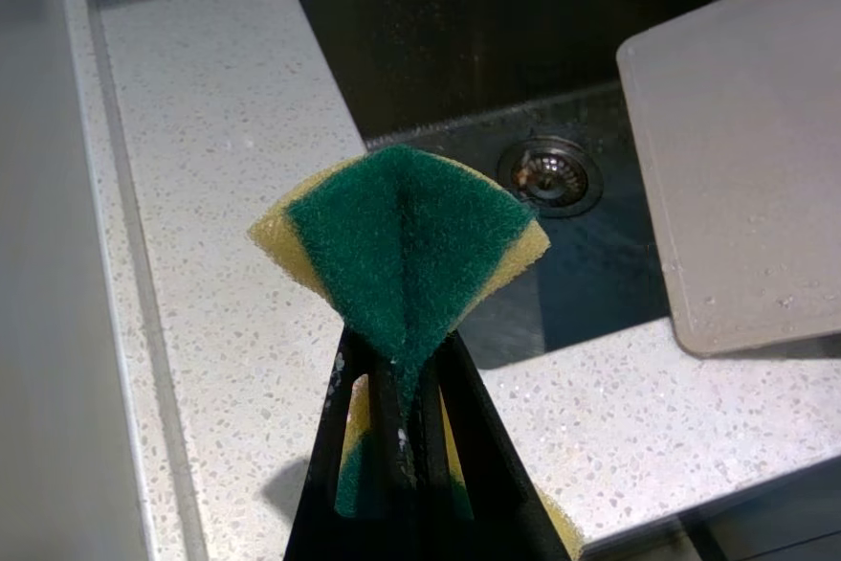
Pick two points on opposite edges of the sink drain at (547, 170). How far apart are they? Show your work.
Real size ≈ 11.5 cm
Opposite edges: (513, 145), (592, 205)
Size in pixels = √((592 − 513)² + (205 − 145)²) = 99 px
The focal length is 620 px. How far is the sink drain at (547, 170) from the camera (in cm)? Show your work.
Depth = focal length × real size / size in pixels = 620 × 11.5 / 99 = 72.0 cm
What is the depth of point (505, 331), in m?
0.60
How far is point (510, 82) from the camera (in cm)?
70.7
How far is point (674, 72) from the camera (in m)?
0.41
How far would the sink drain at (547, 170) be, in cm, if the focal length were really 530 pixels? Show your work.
Depth = focal length × real size / size in pixels = 530 × 11.5 / 99 = 61.6 cm
